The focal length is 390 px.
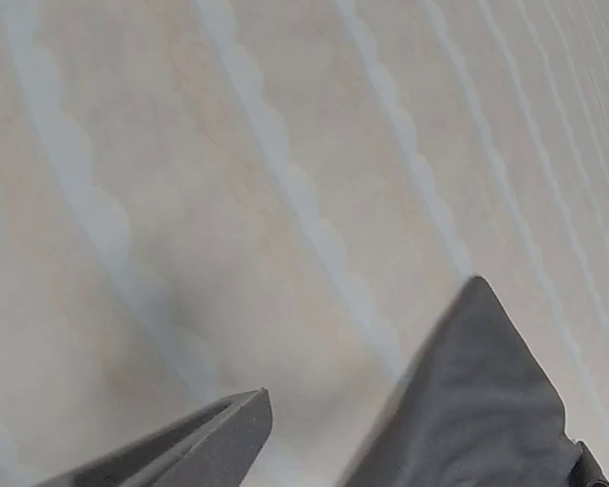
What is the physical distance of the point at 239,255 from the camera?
16.3cm

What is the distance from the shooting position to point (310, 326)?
0.579ft

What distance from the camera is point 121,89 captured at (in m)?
0.14

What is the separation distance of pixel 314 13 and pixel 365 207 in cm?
10.5

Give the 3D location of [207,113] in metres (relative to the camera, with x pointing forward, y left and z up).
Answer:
(0.160, 0.041, 0.051)

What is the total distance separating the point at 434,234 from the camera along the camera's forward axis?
0.22 metres

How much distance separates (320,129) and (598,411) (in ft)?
1.31

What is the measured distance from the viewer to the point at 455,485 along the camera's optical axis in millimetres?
193

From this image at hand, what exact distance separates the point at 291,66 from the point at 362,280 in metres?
0.11

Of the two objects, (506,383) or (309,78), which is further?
(506,383)

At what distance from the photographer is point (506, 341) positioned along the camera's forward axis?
226 millimetres

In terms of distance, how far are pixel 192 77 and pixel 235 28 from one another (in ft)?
0.11

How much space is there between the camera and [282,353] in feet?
0.55

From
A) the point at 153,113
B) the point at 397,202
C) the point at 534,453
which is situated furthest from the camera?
the point at 534,453

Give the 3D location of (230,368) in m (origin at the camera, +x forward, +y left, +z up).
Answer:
(0.158, 0.031, -0.049)

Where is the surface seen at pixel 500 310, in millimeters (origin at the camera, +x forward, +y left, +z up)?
(229, -123, -46)

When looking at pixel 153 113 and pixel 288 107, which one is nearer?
pixel 153 113

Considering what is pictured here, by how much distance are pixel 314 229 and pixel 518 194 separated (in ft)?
0.59

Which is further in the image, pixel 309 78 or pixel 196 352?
pixel 309 78

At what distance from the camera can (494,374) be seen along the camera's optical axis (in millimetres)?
215

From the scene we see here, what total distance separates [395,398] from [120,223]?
0.491 ft

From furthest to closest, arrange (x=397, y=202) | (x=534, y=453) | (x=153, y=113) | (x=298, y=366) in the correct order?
(x=534, y=453), (x=397, y=202), (x=298, y=366), (x=153, y=113)

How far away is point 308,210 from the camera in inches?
7.08
